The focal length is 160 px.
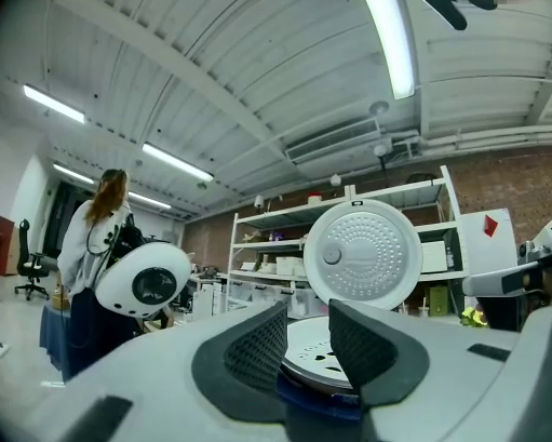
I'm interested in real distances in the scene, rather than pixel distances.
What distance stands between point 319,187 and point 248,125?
1.421m

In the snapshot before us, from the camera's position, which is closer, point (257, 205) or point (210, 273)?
point (257, 205)

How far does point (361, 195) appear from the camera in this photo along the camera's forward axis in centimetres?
151.2

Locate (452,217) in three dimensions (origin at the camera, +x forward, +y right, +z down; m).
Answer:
(0.961, 1.566, -0.028)

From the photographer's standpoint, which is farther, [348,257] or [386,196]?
[386,196]

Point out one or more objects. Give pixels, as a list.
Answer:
- tray (309, 357)

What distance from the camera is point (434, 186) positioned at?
3.493 ft

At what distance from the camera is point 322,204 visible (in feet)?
5.861

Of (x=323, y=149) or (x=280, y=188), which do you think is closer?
(x=323, y=149)

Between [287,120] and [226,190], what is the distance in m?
2.548

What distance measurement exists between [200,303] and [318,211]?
102.61 inches

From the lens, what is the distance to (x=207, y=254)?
4.399 m

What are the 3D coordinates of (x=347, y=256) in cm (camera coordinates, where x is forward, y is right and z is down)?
(34.4, 16.1, 8.3)

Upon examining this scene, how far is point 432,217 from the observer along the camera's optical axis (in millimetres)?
1421

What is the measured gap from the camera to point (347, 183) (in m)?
2.307

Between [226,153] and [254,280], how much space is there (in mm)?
2105

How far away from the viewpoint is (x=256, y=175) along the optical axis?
129.14 inches

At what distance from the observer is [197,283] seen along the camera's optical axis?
10.548ft
